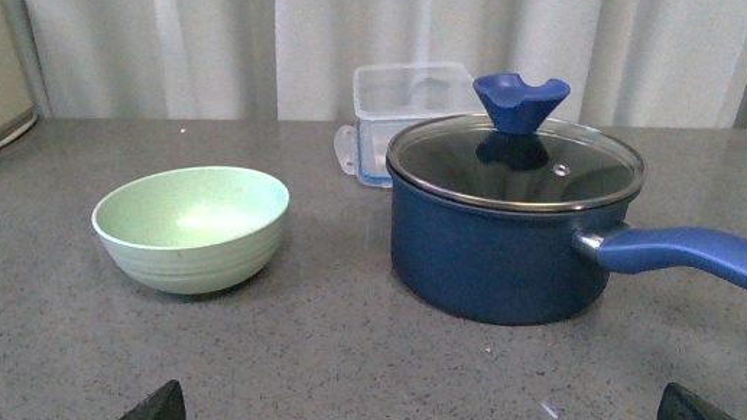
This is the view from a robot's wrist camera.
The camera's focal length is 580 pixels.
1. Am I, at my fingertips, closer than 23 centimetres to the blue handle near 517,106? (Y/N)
N
